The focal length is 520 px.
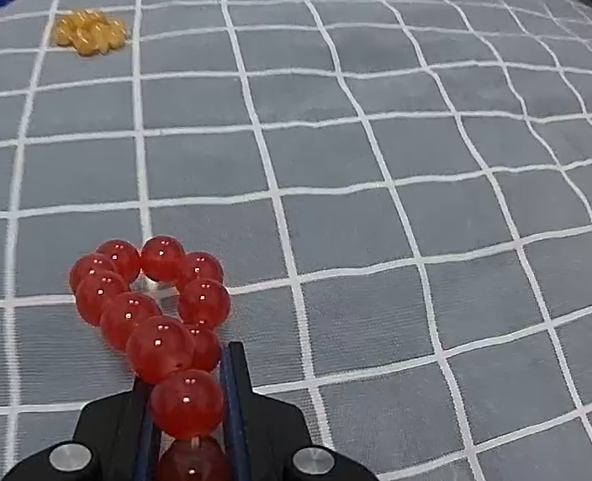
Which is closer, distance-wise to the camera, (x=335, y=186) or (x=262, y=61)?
(x=335, y=186)

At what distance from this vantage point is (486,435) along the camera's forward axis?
0.159m

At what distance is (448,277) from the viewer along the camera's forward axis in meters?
0.190

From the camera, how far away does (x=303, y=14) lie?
0.897 ft

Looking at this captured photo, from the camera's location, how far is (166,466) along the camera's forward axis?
0.293 feet

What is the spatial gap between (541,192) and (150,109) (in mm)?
180

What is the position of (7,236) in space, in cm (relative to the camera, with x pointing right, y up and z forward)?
(-10.2, 0.1, 16.4)

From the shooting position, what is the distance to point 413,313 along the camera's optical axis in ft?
0.590

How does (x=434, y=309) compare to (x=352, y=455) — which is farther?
(x=434, y=309)

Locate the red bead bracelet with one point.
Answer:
(155, 303)

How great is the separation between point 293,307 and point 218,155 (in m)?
0.071

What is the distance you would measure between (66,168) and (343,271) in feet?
0.370

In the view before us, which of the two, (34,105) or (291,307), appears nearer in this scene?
(291,307)

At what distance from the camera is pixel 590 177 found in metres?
0.231

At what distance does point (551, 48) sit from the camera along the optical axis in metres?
0.292

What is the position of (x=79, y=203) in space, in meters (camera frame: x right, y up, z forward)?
(-0.079, 0.014, 0.178)

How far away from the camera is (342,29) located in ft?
0.880

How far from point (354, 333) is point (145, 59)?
16.1 cm
